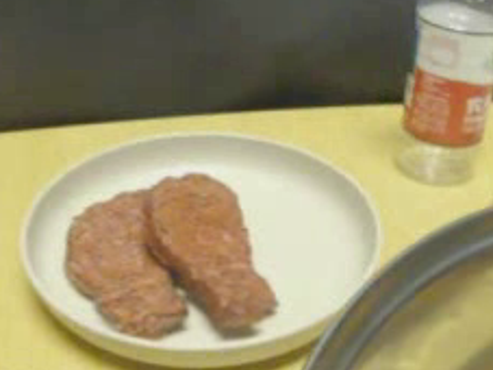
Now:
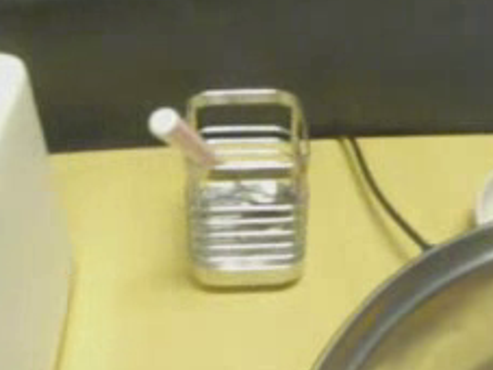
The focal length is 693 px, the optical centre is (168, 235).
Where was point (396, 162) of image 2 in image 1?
[5, 156]
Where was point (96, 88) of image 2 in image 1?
out of view
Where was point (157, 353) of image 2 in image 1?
out of view
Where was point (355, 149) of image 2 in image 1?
out of view
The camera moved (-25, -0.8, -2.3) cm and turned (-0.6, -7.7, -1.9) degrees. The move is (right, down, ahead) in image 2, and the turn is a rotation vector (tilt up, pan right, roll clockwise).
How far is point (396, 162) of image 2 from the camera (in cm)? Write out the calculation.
In image 1: (5, 156)
Lens distortion: too large to triangulate
Depth ≈ 58.2 cm
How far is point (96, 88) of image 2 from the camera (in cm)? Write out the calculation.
In image 1: out of view, so can't triangulate
Depth ≈ 59.6 cm
